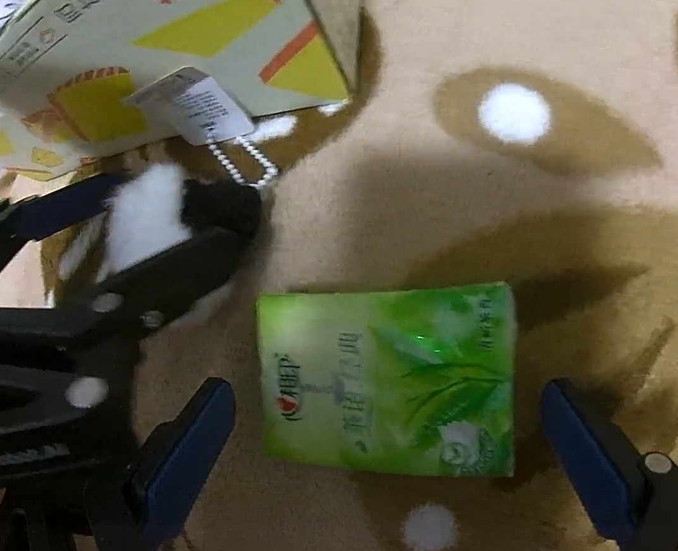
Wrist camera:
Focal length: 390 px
In this photo, does the surface at (383, 311) lie less than 200 mm from the point the shot was taken from? Return a boolean.
Answer:
True
In this photo, does the surface at (129, 385) lie less than 40 mm from the point the shot was taken from? Return a boolean.
Answer:
False
In this photo, does the surface at (118, 45) lie less than 44 mm from the point the shot was taken from? Return a boolean.
Answer:
False
